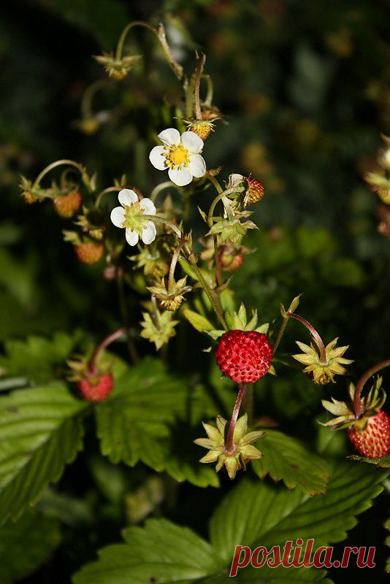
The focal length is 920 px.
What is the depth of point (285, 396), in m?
0.255
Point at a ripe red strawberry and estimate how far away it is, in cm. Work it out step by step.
Position in the image: (244, 355)
Edge pixels: (216, 350), (272, 360)
Apparent size = √((272 - 216)² + (360 - 350)²) = 57 px
Real size ≈ 1.2 cm
Depth = focal length · real size / apparent size = 920 · 1.2 / 57 = 19.4 cm
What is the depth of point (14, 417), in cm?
25.2
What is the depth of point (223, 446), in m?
0.204
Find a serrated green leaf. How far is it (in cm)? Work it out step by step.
Position in the image: (154, 423)
Edge pixels: (119, 379), (205, 485)
Apparent size = √((205 - 119)² + (485 - 379)²) = 136 px
Real size ≈ 3.6 cm
Depth = focal length · real size / apparent size = 920 · 3.6 / 136 = 24.4 cm
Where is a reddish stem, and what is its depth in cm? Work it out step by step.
Position in the image: (234, 420)
Edge pixels: (227, 453), (242, 383)
Apparent size = √((242 - 227)² + (453 - 383)²) = 72 px
Real size ≈ 1.6 cm
Depth = focal length · real size / apparent size = 920 · 1.6 / 72 = 20.4 cm
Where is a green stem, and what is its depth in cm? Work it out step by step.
Position in the image: (210, 296)
Edge pixels: (193, 262), (227, 329)
Apparent size = √((227 - 193)² + (329 - 262)²) = 75 px
Real size ≈ 1.7 cm
Depth = focal length · real size / apparent size = 920 · 1.7 / 75 = 20.9 cm
